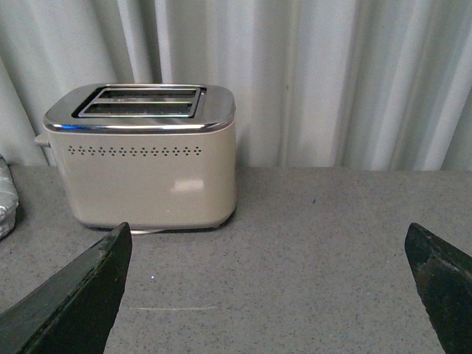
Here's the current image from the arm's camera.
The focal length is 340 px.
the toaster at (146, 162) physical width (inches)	9
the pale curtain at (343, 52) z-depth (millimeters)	536
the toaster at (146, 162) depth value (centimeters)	42
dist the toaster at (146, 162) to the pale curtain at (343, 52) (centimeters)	36
